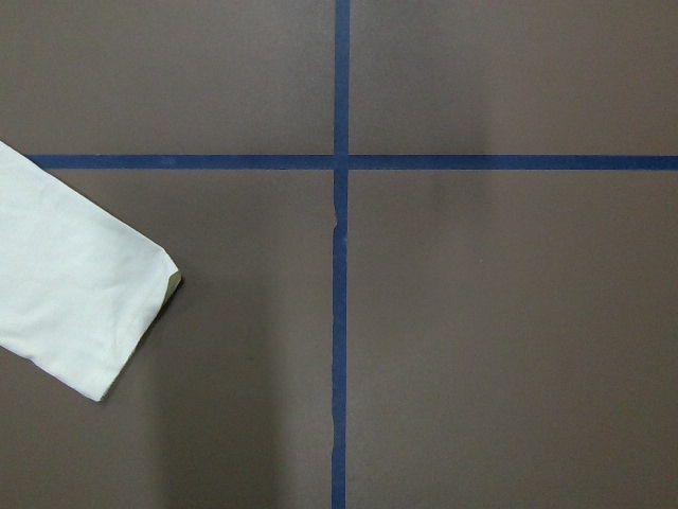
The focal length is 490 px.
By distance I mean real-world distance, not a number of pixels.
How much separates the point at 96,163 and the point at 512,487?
37.4 cm

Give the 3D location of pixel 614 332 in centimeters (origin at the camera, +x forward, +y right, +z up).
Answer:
(34.5, 19.4, -5.6)

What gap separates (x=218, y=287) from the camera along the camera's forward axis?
0.347 metres

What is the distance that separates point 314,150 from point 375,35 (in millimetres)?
89

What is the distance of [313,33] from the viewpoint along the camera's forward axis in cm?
33.8

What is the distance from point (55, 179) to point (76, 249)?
0.168 feet

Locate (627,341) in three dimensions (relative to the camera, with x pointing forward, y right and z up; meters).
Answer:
(0.345, 0.203, -0.063)

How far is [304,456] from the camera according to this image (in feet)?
1.151

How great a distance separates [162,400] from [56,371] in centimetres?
7.9

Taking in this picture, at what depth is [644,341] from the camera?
34.5 centimetres

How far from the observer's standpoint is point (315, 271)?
0.345 meters

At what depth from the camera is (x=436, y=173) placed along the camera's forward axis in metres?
0.341

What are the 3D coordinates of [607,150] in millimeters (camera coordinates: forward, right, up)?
(339, 185, 71)

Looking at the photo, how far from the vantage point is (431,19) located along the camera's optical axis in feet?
1.104

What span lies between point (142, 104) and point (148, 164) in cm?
4.2

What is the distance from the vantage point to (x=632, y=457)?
34.8 cm

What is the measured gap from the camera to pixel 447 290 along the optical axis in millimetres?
345

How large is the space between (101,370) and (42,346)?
4.6cm
